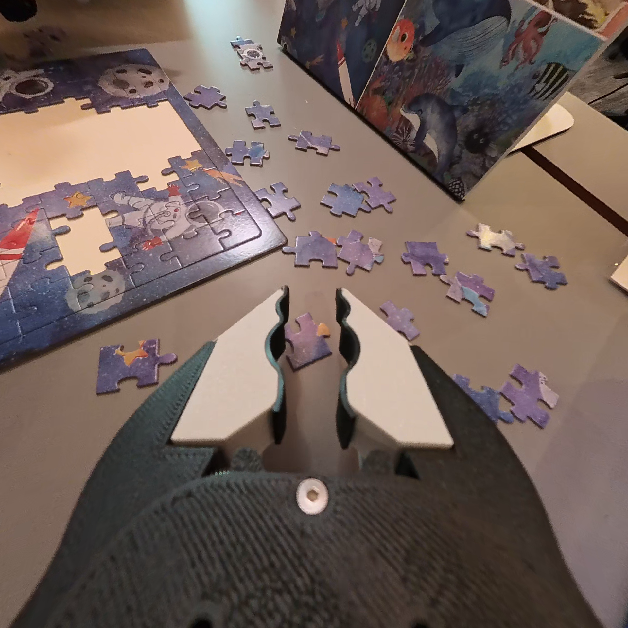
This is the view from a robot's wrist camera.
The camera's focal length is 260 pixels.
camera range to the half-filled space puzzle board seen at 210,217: 20.3 centimetres
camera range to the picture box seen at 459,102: 21.8 centimetres
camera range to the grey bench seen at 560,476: 15.2 centimetres
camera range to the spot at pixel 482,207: 24.3 centimetres
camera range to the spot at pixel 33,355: 14.9 centimetres
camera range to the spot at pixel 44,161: 20.8 centimetres
